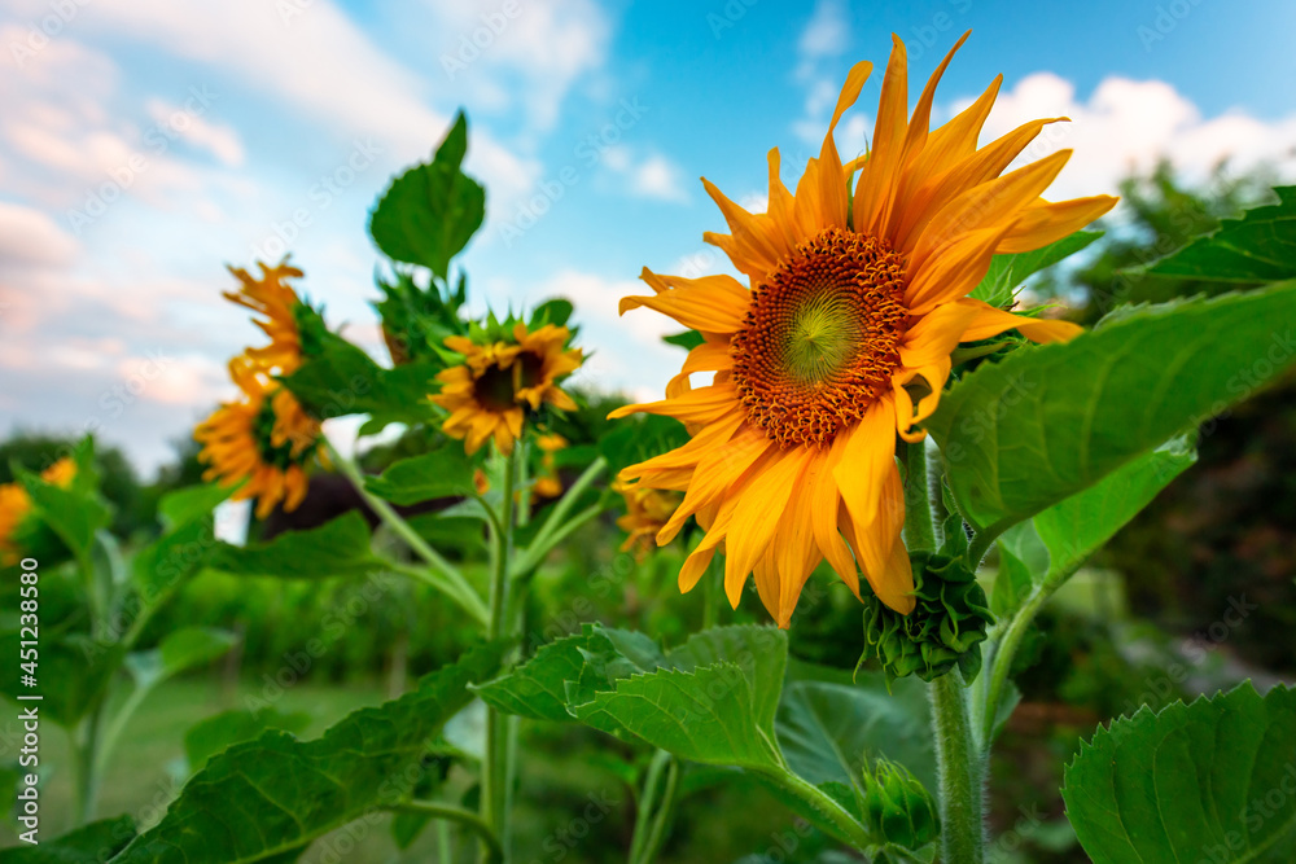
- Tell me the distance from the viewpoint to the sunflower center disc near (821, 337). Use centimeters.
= 26.7
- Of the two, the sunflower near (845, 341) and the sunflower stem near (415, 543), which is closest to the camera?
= sunflower
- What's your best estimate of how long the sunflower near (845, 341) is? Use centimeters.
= 17.3
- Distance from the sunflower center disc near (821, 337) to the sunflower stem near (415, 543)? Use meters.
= 0.260
